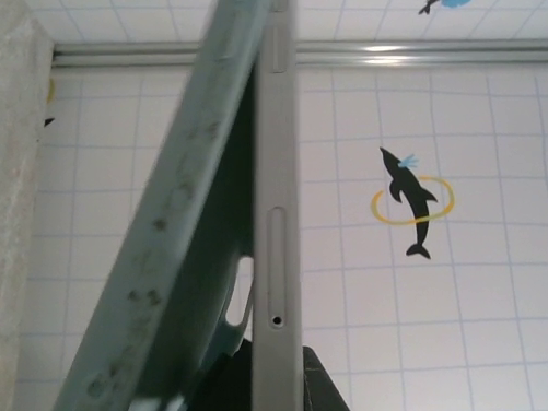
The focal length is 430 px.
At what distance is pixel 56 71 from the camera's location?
0.708 metres

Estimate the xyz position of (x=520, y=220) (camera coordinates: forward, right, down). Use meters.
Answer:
(0.686, 0.394, 0.024)

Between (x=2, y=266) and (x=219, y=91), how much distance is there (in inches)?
21.20

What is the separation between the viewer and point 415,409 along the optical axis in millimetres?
604

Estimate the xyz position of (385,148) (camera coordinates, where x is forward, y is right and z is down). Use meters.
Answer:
(0.709, 0.182, -0.093)

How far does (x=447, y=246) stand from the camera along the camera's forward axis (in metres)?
0.670

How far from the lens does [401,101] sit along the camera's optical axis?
0.732m

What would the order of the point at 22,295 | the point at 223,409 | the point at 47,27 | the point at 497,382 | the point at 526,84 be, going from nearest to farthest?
the point at 223,409, the point at 22,295, the point at 497,382, the point at 47,27, the point at 526,84

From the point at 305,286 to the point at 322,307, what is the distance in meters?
0.039

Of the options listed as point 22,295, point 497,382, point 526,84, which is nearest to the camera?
point 22,295

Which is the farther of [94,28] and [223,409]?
[94,28]

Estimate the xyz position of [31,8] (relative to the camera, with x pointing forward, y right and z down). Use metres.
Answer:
(0.618, -0.350, -0.284)

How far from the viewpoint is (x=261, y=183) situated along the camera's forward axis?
80 mm

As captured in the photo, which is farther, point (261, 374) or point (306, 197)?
point (306, 197)

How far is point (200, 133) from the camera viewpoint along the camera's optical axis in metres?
0.074

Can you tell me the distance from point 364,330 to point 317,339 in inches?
2.81

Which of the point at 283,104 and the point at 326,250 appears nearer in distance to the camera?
the point at 283,104

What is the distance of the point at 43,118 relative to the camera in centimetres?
61.7

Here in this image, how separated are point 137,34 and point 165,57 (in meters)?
0.054

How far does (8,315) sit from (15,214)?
0.125 meters

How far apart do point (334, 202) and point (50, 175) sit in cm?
44.9

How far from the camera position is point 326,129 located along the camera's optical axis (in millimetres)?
712

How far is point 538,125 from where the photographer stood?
0.731 meters
